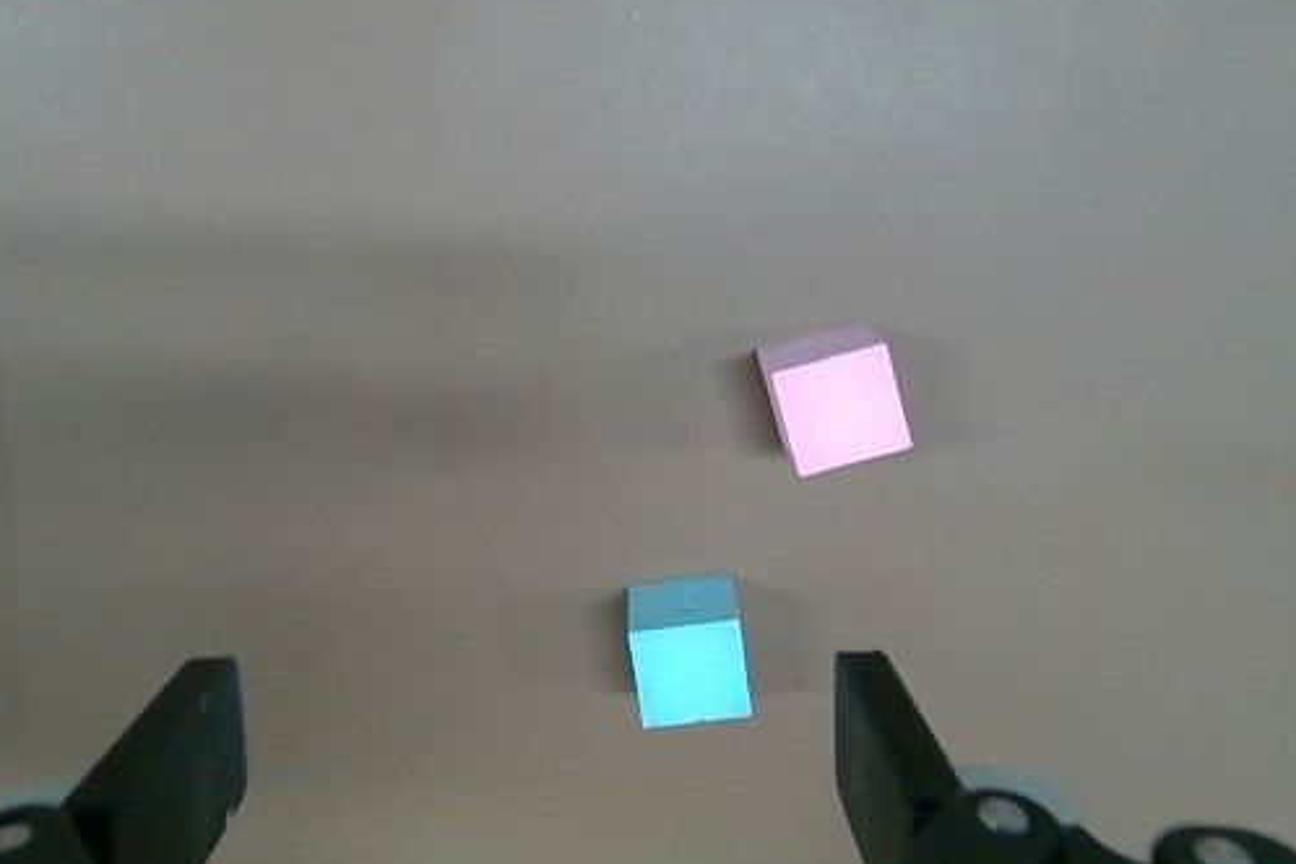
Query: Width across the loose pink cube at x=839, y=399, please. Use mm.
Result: About 66 millimeters.
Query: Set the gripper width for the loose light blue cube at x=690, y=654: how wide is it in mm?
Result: Something like 63 millimeters.
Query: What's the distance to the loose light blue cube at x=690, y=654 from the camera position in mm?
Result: It's roughly 556 millimeters from the lens.
